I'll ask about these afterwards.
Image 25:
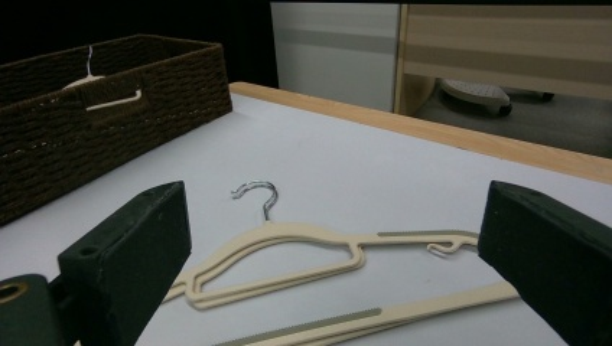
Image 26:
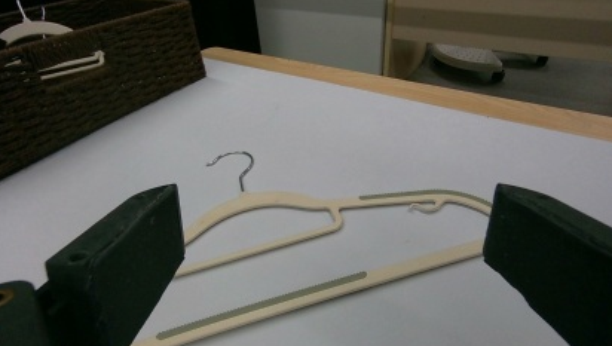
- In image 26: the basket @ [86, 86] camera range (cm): 40.5
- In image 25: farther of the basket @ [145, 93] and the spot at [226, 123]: spot at [226, 123]
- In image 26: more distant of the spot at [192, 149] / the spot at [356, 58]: spot at [356, 58]
